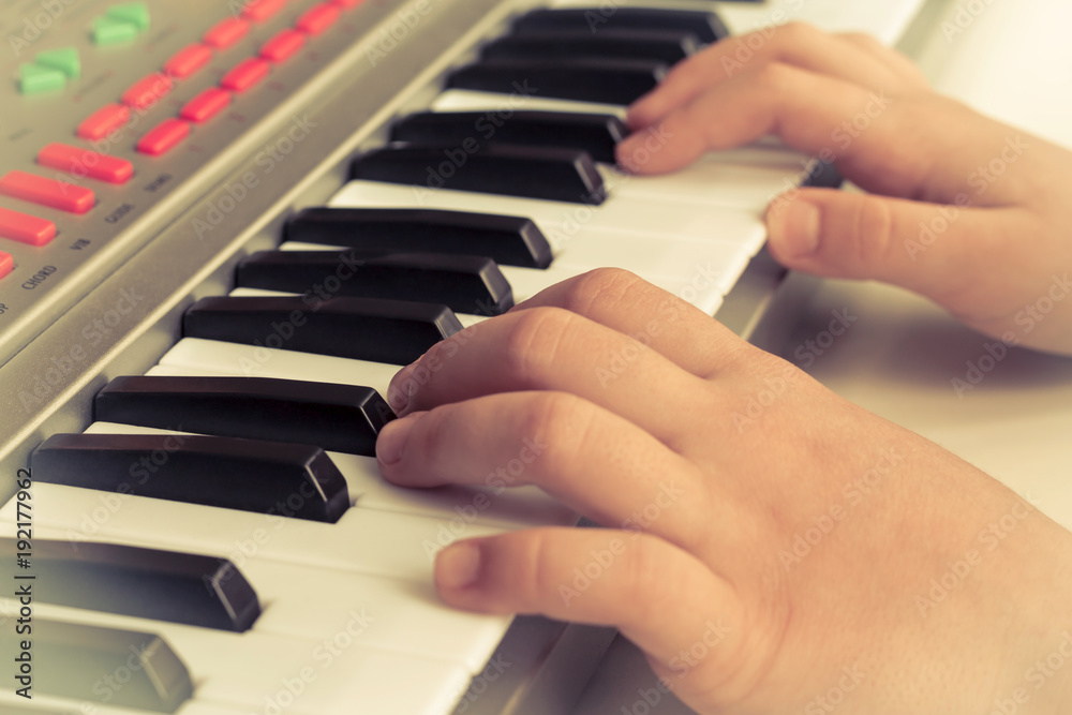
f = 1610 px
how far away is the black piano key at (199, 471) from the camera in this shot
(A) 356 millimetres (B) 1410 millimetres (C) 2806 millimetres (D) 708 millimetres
A
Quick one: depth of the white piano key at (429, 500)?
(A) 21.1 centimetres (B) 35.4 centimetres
B
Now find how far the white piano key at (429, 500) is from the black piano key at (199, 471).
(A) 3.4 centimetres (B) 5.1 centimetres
B
